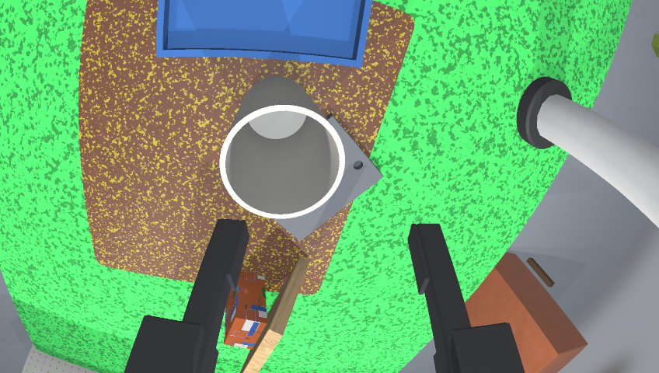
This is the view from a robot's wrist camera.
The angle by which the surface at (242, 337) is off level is 0 degrees.
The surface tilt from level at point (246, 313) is 90 degrees.
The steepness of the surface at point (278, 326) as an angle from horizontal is 90 degrees.
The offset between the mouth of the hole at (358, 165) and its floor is 7 mm.
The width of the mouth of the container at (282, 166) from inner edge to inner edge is 63 mm.
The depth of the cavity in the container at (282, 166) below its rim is 112 mm.
